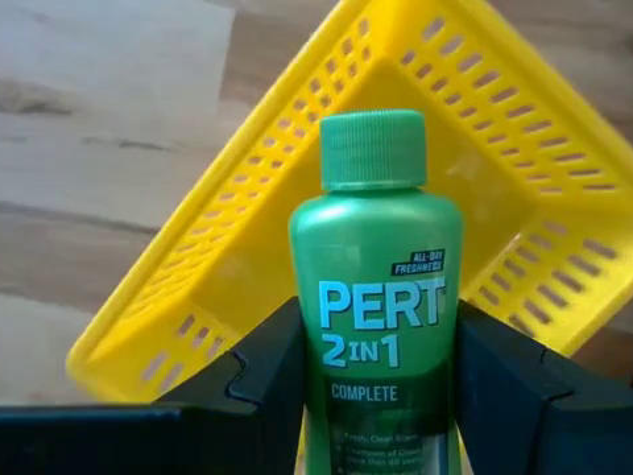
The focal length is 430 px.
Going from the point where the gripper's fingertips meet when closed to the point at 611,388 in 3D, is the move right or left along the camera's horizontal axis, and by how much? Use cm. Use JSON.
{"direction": "right", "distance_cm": 2.7}

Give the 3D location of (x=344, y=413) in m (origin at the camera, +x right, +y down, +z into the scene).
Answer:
(0.006, 0.034, 0.083)

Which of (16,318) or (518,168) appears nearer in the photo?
(518,168)

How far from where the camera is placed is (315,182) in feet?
0.537

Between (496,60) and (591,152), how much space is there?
39 millimetres

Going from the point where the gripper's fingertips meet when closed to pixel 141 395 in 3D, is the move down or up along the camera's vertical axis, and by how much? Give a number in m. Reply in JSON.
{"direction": "down", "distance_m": 0.031}

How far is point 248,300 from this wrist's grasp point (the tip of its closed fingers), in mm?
79

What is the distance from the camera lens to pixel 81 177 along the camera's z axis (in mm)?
174

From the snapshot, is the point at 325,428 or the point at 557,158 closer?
the point at 325,428

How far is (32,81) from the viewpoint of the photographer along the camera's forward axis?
0.166 m

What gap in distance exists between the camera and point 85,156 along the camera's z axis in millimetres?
172

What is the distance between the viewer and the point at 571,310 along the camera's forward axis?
0.128m

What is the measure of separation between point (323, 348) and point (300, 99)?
66mm

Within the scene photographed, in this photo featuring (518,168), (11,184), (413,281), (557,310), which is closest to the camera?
(413,281)

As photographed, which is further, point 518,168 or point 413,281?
point 518,168

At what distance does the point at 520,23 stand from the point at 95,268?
0.194 m

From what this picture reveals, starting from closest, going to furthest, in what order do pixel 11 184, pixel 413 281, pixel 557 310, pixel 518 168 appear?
pixel 413 281 < pixel 557 310 < pixel 518 168 < pixel 11 184

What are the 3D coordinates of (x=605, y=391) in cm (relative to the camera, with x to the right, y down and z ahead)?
(4.2, 2.2, 5.9)

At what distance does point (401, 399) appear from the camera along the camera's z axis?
8.1 cm

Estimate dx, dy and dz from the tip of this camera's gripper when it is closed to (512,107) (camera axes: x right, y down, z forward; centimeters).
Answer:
(4.4, -5.8, 1.9)

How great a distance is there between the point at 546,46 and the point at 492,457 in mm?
149

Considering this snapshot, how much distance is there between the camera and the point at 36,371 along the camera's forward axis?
0.194m

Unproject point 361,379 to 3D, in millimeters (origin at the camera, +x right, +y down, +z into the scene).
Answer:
(9, 27, 81)

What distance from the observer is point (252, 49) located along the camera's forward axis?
0.161 meters

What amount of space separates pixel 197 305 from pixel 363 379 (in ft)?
0.359

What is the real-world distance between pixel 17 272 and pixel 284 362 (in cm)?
16.4

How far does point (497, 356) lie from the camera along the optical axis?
7.0 cm
